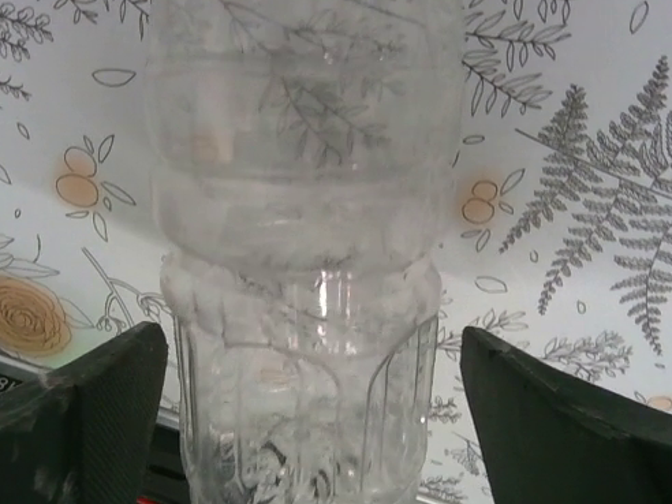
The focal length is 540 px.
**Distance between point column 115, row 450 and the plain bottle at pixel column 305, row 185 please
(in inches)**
about 3.0 in

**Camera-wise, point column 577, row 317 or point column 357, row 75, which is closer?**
point column 357, row 75

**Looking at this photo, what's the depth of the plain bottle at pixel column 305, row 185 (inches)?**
about 5.4 in

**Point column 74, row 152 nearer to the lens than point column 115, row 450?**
no

